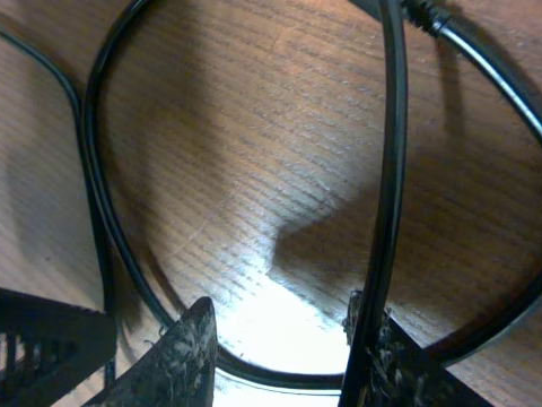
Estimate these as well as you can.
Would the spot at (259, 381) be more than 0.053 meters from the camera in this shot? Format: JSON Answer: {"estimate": true}
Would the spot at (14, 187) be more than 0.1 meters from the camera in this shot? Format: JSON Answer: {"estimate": true}
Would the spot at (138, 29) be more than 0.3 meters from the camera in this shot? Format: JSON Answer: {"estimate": false}
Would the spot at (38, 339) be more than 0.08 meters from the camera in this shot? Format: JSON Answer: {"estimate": true}
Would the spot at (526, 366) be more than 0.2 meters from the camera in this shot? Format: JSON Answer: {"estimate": false}
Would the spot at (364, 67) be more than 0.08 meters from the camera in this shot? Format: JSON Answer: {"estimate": true}
